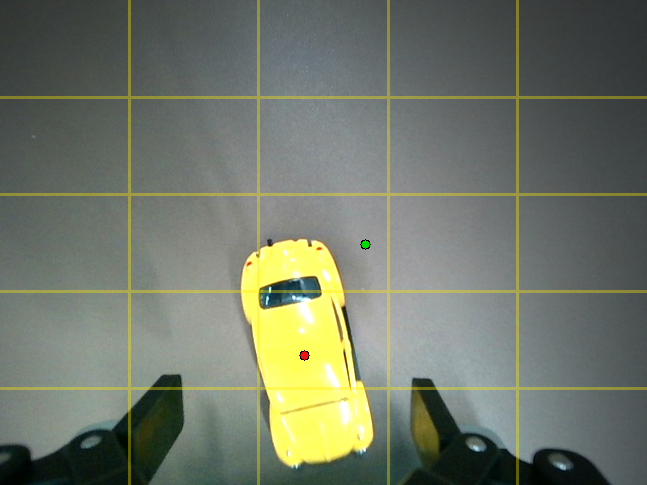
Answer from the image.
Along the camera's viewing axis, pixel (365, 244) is 19 cm out.
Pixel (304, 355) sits 16 cm from the camera.
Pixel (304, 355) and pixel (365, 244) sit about 6 cm from each other.
